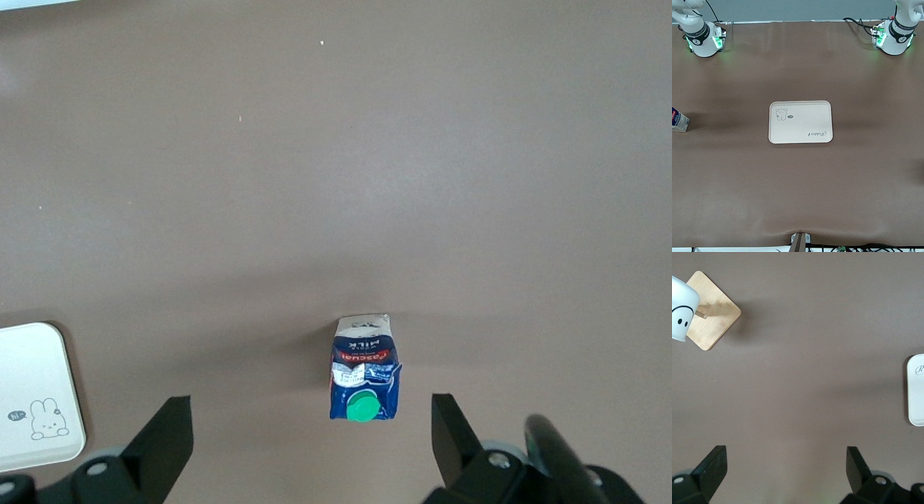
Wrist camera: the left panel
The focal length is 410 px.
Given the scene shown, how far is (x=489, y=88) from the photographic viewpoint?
569mm

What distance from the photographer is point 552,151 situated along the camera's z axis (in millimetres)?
575

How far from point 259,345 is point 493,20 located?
0.573 metres

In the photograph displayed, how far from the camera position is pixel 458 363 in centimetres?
60.7

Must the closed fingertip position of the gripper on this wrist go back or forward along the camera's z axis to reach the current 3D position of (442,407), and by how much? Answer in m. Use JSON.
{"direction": "back", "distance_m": 0.022}

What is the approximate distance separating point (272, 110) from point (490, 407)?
1.791 ft

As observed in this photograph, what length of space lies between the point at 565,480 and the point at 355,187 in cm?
51.0

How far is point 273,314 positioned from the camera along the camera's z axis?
23.84 inches

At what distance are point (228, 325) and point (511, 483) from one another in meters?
0.556

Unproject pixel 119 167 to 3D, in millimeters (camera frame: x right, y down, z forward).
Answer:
(-321, -126, 590)

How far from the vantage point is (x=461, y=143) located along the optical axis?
0.577 metres

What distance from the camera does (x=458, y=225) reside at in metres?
0.588

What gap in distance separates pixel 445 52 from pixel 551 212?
273 millimetres

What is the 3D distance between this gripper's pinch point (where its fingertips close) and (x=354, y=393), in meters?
0.261

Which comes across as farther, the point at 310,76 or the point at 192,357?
the point at 192,357

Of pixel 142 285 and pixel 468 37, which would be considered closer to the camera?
pixel 468 37

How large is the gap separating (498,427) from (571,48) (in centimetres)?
56.0

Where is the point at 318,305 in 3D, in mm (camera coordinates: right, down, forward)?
(-30, 78, 603)

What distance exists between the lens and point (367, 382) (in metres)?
0.411

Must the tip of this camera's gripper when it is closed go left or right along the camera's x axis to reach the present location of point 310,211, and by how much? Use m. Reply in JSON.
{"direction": "left", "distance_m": 0.030}

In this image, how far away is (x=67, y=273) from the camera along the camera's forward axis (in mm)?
606

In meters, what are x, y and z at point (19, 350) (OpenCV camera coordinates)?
(-0.483, 0.146, 0.609)

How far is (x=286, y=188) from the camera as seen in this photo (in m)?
0.588

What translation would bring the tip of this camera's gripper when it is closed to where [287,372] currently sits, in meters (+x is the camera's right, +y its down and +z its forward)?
(-0.067, 0.119, 0.449)
